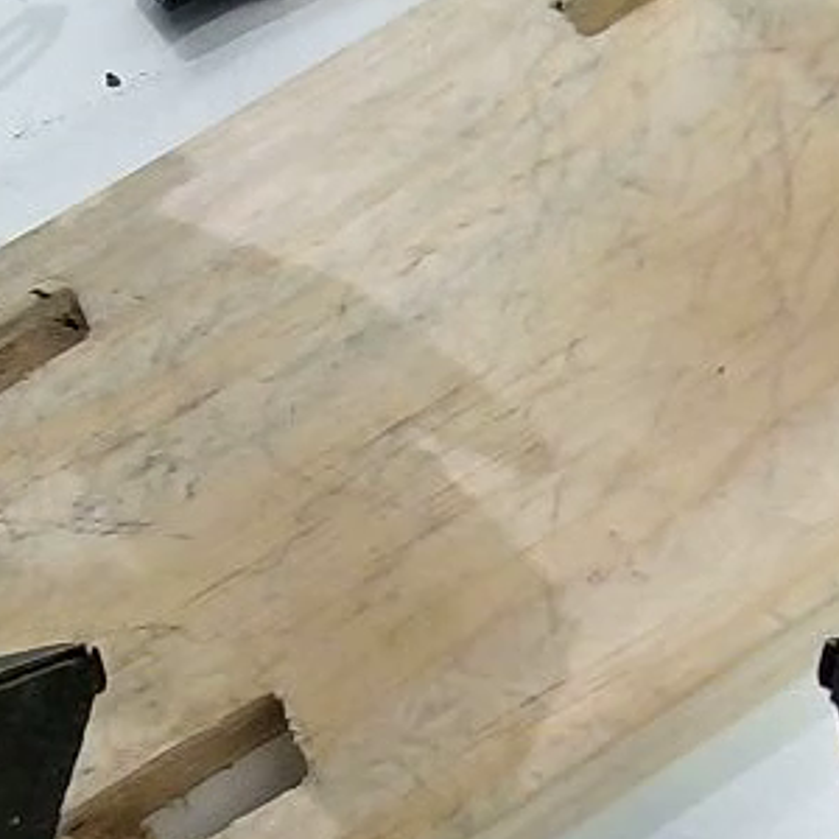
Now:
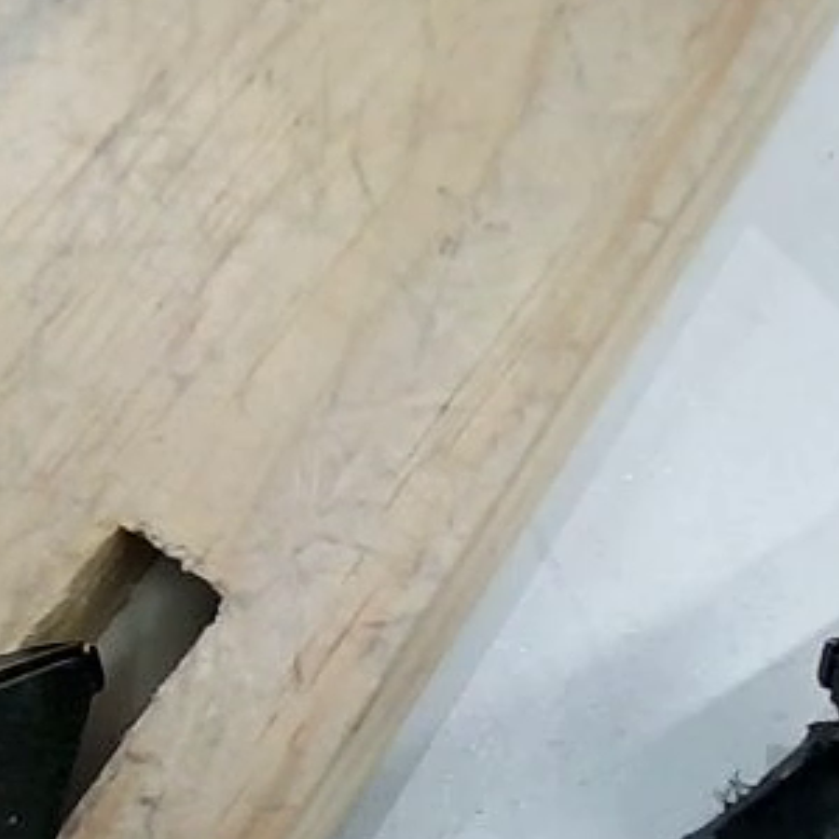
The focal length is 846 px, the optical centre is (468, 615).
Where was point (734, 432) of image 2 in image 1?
out of view
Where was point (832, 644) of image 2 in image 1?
on the gripper
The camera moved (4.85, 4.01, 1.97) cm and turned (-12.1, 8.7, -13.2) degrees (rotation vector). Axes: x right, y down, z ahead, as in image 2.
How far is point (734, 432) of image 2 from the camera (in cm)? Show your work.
In image 1: out of view, so can't triangulate
Estimated depth ≈ 12.1 cm
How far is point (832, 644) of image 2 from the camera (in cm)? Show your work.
In image 1: it moves with the camera, so can't triangulate
Estimated depth ≈ 9.2 cm
